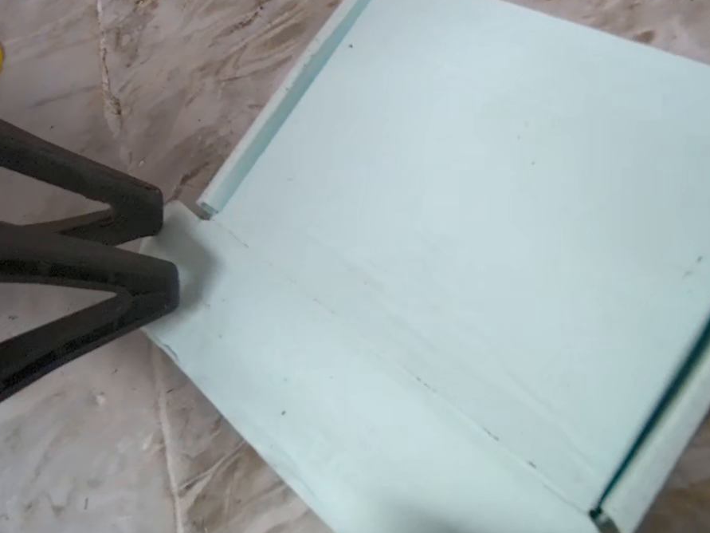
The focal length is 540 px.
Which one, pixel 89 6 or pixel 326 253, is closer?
pixel 326 253

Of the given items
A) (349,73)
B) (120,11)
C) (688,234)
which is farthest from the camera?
(120,11)

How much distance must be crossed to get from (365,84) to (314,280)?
6.3 centimetres

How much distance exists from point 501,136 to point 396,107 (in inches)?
1.44

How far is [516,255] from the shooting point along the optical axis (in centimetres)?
13.0

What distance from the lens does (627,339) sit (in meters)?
0.109

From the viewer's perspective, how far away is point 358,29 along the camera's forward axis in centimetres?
18.8

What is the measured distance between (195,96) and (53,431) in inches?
6.08

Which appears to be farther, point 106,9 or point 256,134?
point 106,9

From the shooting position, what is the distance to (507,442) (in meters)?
0.114

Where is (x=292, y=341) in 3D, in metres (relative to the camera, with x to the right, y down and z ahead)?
(-0.016, 0.020, 0.154)

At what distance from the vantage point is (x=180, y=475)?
205mm

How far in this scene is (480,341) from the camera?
12.6cm

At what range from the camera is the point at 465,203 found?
14.3cm

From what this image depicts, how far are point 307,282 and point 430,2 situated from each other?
0.093 metres

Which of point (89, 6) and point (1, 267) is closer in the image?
point (1, 267)

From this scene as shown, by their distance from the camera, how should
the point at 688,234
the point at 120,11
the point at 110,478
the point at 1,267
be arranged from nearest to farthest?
the point at 688,234, the point at 1,267, the point at 110,478, the point at 120,11

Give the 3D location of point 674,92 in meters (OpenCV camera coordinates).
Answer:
(0.080, -0.040, 0.126)

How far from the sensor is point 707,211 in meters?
0.111

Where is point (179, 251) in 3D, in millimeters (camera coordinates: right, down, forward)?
(-55, -4, 189)

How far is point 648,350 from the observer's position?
4.19 inches

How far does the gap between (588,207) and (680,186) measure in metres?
0.021

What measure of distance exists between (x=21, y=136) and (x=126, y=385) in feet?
0.321
